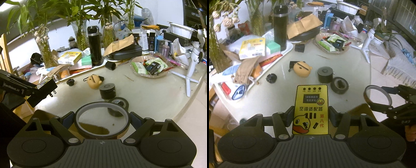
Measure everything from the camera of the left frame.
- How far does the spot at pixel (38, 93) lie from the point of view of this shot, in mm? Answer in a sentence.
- The distance between the lens and the spot at pixel (38, 93) is 174 millimeters.
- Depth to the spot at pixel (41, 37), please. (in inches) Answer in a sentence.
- The estimated depth of the spot at pixel (41, 37) from the camera is 11.8 inches.
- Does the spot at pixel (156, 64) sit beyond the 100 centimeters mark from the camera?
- no
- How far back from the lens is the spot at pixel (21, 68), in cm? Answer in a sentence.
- The camera is separated from the spot at pixel (21, 68) by 84.0 centimeters.
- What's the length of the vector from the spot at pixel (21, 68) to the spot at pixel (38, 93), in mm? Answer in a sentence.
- The straight-line distance between the spot at pixel (21, 68) and the spot at pixel (38, 93) is 1095 millimeters.
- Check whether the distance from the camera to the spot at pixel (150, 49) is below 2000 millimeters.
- yes
